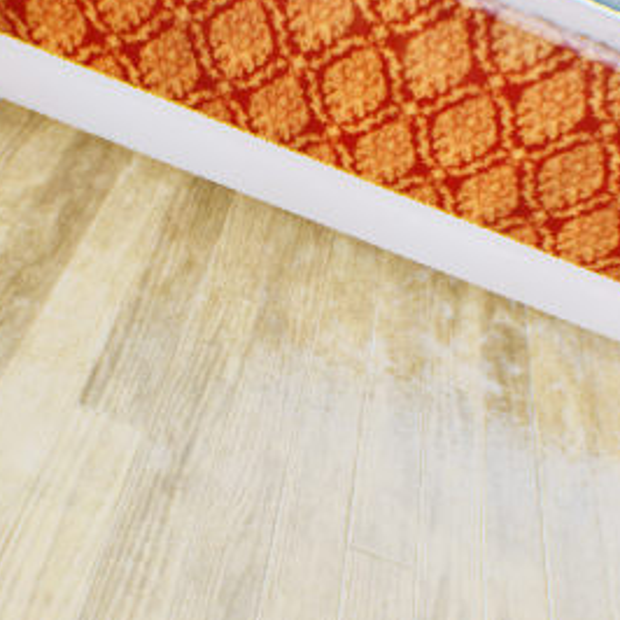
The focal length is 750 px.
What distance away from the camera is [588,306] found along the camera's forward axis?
6.58 ft

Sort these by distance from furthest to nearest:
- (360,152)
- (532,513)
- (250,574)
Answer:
(360,152)
(532,513)
(250,574)

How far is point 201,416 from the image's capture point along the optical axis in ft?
4.63

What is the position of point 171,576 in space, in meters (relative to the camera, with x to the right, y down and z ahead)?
(-0.23, 0.43, 1.18)

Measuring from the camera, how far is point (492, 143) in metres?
1.74

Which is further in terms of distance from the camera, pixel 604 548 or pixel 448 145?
pixel 448 145

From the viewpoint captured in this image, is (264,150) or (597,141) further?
(264,150)

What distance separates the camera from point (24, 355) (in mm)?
1355

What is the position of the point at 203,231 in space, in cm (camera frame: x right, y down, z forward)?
(-26, -18, 176)

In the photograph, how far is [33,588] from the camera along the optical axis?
42.9 inches

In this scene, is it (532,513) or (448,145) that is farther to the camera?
(448,145)

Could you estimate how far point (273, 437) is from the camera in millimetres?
1441

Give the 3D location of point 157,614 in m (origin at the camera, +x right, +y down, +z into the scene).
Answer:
(-0.24, 0.48, 1.13)

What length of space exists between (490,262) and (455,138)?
364 mm

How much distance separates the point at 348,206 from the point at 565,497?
0.85 m

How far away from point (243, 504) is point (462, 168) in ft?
3.14

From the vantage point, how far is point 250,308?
5.41ft

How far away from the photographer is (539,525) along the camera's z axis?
154cm

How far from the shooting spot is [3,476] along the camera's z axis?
3.89ft

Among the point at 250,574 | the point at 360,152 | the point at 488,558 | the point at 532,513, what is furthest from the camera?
the point at 360,152

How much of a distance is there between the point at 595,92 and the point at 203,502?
3.83 feet

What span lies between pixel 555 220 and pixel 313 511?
0.96m

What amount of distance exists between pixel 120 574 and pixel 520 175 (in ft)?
4.09
